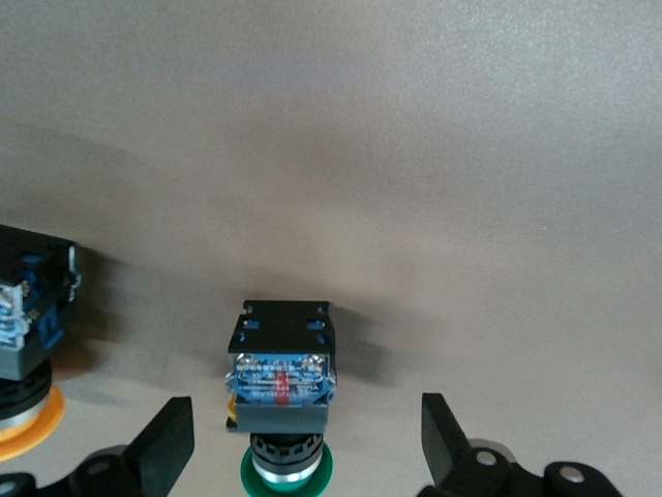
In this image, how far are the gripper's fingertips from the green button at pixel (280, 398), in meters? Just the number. 0.032
